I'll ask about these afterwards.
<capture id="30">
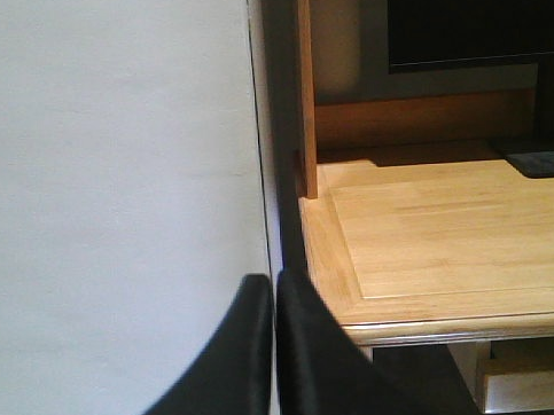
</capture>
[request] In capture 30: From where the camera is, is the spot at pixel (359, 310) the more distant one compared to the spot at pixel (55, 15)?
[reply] No
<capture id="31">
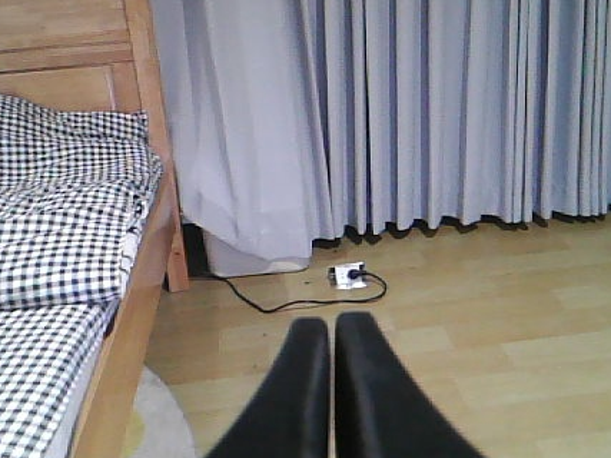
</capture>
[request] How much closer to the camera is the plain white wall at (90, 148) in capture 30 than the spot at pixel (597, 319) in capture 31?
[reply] 118.1 centimetres
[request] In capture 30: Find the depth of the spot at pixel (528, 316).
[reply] About 50.6 centimetres
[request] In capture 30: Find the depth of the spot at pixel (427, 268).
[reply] About 58.8 centimetres
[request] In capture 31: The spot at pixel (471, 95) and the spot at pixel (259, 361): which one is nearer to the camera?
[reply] The spot at pixel (259, 361)
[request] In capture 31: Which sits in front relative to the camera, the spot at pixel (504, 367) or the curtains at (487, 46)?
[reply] The spot at pixel (504, 367)
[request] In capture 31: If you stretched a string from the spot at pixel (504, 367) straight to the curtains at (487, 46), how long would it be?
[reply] About 108.4 centimetres
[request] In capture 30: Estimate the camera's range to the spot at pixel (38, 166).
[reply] About 76.3 centimetres
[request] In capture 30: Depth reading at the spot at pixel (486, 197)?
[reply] About 74.2 centimetres
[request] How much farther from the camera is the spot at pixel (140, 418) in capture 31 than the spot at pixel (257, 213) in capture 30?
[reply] 88.3 centimetres
